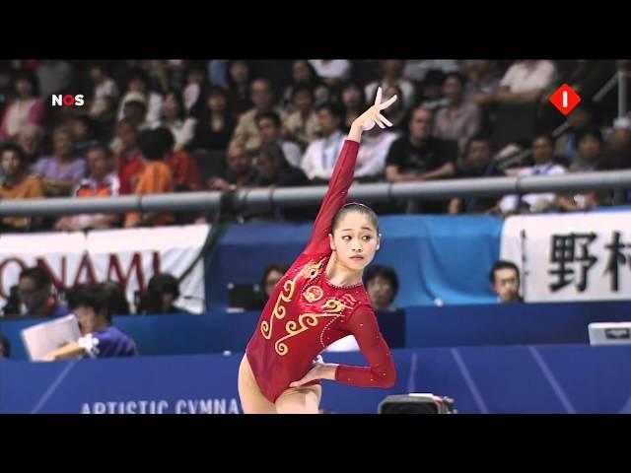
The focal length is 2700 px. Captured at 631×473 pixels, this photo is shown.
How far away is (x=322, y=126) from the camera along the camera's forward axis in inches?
795

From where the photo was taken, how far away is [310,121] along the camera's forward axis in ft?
68.7

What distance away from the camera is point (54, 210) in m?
18.7

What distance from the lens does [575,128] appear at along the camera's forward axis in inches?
752

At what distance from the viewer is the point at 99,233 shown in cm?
1925

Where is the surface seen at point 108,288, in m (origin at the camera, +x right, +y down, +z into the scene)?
(-1.35, 0.34, 17.69)

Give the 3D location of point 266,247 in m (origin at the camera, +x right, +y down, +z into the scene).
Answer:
(-0.33, 0.08, 18.31)

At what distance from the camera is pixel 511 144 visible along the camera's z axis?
19.3m

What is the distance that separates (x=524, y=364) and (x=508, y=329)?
110cm

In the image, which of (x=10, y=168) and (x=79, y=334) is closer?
(x=79, y=334)

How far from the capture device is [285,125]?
21078 mm

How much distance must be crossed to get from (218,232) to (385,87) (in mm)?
2832

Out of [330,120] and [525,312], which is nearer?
[525,312]

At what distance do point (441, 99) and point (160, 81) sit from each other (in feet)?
10.0

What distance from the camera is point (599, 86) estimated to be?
1953cm

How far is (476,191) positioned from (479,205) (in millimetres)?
1584

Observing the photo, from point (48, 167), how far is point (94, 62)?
120cm

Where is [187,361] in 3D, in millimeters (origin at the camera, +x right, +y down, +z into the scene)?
(-747, 729, 15773)

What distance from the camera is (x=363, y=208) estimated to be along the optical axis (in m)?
11.5

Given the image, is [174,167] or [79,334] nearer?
[79,334]

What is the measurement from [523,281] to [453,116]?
9.87 ft
